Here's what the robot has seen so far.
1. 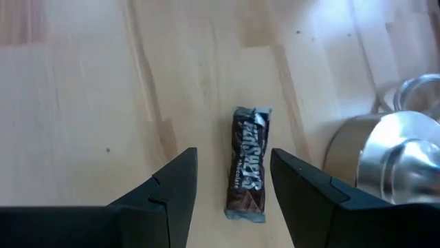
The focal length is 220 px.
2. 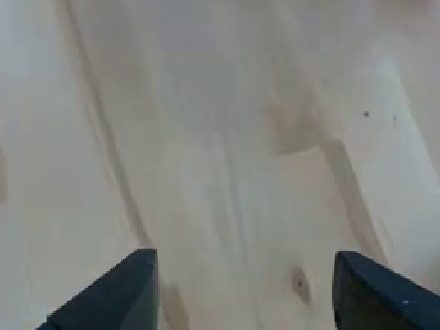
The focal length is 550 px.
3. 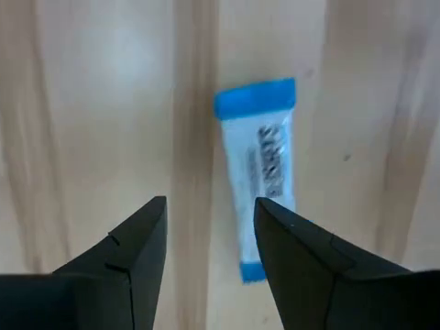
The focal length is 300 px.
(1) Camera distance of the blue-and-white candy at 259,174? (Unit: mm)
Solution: 128 mm.
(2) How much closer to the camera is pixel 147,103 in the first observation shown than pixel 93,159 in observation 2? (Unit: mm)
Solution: 130 mm.
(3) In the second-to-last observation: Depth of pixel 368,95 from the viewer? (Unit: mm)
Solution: 311 mm.
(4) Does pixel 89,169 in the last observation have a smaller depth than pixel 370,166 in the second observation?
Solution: Yes.
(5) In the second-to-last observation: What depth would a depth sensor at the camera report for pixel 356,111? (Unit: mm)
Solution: 308 mm.
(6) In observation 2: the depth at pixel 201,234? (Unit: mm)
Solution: 283 mm.
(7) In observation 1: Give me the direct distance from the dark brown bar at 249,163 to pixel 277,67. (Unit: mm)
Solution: 88 mm.
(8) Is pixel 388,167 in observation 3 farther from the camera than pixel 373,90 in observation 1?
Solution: No.
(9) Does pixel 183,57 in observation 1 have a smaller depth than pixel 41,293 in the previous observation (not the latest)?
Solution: Yes.
